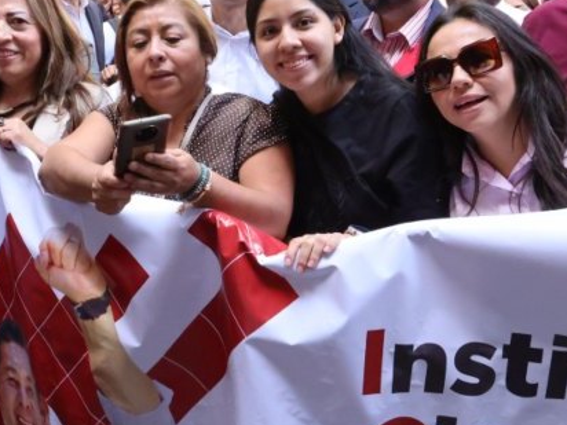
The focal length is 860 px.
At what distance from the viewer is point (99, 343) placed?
2.06 metres

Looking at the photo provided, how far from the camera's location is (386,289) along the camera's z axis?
1785mm

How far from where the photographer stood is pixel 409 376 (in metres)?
1.81

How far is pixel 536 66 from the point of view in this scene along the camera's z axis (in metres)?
2.10

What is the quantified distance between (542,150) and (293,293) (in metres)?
0.69

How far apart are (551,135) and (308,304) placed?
0.72 meters

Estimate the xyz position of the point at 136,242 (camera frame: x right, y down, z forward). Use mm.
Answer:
(-352, 72, 2008)

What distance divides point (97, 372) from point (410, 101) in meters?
1.03

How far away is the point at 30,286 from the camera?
2214mm

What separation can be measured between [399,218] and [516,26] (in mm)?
545

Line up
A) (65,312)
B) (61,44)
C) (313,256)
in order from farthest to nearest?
(61,44) > (65,312) > (313,256)

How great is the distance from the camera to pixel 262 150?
218cm

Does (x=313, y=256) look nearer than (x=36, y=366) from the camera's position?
Yes

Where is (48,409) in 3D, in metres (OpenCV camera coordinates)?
(-0.63, 0.53, 2.25)

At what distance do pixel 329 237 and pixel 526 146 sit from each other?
1.95ft

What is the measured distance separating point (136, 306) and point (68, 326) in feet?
0.81

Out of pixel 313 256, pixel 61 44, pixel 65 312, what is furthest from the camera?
pixel 61 44

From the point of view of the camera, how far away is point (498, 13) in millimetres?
2175

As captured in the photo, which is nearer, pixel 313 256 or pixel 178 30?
pixel 313 256

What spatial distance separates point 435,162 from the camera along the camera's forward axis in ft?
7.05

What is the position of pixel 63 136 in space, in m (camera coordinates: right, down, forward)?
(-0.66, -0.23, 2.48)

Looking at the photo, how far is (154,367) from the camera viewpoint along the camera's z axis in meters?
2.03
